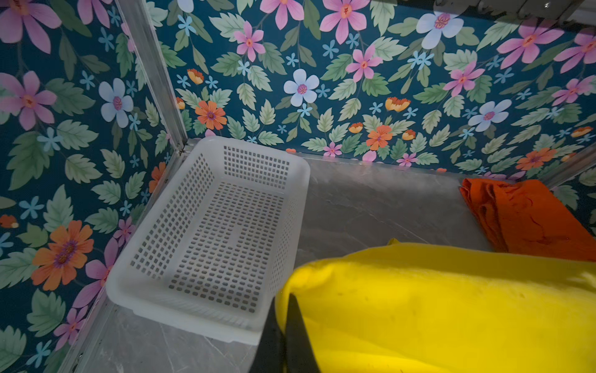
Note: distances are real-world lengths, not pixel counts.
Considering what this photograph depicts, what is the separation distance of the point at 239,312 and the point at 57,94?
1.442ft

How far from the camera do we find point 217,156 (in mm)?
512

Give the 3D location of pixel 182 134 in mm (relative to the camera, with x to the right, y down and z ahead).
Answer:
(-319, -155, 637)

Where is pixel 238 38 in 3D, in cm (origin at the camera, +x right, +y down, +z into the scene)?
(-10.3, -30.3, 44.9)

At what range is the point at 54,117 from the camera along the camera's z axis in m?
0.31

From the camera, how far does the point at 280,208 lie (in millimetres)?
526

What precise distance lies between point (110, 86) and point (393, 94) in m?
0.62

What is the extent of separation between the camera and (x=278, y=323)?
7.5cm

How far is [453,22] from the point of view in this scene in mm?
409

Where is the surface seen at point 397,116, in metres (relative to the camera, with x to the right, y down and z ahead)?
(0.304, -0.184, 0.565)

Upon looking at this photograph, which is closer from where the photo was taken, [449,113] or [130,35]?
[130,35]

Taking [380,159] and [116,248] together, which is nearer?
[116,248]

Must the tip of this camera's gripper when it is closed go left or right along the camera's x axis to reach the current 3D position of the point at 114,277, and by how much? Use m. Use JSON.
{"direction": "left", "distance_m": 0.252}

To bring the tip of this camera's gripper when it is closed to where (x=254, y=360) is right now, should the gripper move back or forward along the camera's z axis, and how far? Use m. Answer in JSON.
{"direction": "back", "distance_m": 0.033}

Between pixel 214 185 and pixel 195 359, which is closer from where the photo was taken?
pixel 195 359

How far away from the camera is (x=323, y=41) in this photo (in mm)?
446

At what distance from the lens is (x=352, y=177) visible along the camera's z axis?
613 mm

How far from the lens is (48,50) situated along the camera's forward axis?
29.2cm

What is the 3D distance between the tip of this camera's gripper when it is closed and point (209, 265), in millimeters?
379

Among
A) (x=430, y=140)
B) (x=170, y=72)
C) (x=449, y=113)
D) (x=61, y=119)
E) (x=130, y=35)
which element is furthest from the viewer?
(x=430, y=140)

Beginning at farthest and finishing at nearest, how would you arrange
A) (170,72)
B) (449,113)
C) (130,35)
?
(449,113) → (170,72) → (130,35)

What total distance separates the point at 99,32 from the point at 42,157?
0.23 m

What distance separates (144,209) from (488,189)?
951 millimetres

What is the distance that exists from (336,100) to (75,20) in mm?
507

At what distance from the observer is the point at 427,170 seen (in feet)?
2.25

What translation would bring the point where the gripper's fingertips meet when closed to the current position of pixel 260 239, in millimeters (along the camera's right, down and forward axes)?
(-58, 57, 375)

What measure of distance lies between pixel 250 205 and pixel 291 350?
1.508 ft
